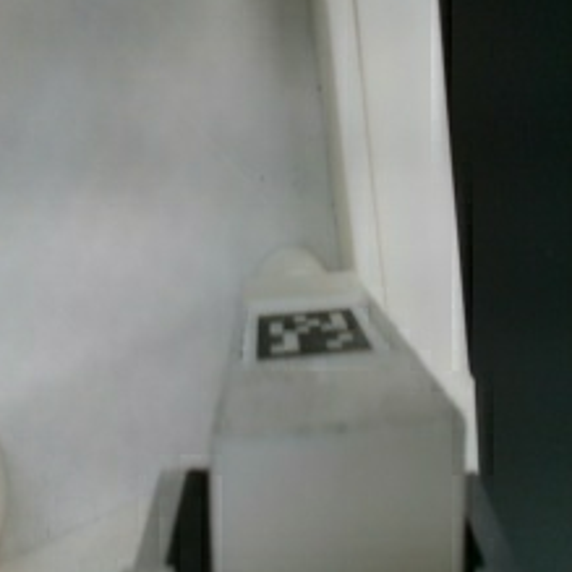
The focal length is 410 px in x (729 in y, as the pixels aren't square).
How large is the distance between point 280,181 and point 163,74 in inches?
1.59

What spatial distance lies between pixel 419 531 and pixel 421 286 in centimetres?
5.8

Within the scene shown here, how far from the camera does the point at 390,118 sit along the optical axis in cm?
10.6

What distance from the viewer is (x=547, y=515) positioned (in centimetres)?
15.5

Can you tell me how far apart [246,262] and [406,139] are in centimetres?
5.5

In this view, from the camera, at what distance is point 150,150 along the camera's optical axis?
0.129m

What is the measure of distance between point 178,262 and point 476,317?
102 millimetres

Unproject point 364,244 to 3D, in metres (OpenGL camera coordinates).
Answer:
(0.021, 0.006, -0.111)

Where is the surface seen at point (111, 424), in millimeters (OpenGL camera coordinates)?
(-58, -26, -139)

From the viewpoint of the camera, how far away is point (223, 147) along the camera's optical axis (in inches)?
5.14

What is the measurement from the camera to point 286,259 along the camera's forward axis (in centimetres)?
13.5

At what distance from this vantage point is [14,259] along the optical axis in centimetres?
13.1

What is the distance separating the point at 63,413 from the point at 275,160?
8.4 cm

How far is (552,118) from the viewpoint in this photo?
0.137 metres

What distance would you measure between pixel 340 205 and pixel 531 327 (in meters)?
0.078

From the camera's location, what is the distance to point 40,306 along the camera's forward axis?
0.436 feet

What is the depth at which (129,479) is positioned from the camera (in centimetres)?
14.1

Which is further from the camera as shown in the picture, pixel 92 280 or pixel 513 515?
pixel 513 515

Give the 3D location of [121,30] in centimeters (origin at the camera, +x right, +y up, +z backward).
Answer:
(-4.9, 4.3, -12.5)
